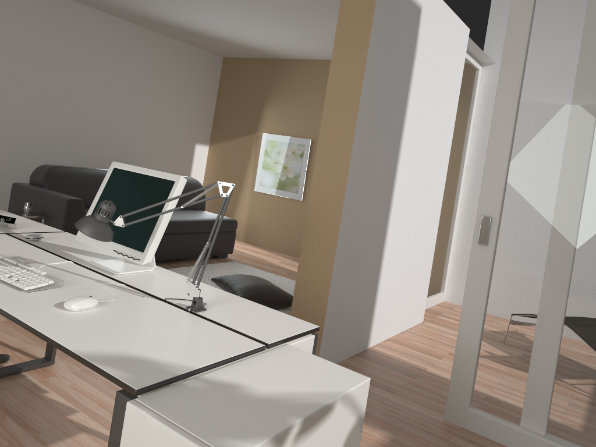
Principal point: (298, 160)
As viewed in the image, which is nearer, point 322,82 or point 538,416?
point 538,416

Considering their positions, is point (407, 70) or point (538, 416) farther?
point (407, 70)

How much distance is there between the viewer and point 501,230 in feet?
8.93

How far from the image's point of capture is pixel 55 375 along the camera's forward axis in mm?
2580

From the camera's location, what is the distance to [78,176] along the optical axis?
502 cm

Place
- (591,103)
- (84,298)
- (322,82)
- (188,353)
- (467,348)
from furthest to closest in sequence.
(322,82), (467,348), (591,103), (84,298), (188,353)

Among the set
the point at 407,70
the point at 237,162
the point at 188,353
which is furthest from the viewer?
the point at 237,162

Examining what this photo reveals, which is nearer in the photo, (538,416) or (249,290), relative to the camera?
(538,416)

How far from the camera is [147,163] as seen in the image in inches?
270

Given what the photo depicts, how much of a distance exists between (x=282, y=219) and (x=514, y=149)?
4.46 m

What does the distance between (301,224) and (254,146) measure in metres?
1.35

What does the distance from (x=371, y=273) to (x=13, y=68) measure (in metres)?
4.22

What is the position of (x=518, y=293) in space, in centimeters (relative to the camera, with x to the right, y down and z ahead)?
(114, 69, 265)

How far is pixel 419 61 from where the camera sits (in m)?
3.79

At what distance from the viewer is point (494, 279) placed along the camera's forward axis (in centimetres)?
272

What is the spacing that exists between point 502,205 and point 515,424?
1110 mm

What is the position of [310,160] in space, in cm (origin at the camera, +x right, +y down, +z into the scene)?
(16, 1, 672)

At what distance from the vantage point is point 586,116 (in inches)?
100

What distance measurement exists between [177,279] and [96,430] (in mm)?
735

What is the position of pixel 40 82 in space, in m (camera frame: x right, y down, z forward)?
(-2.78, -0.83, 5.53)

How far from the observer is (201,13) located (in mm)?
5382

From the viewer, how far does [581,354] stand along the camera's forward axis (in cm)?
247

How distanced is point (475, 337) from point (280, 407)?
1.83 m
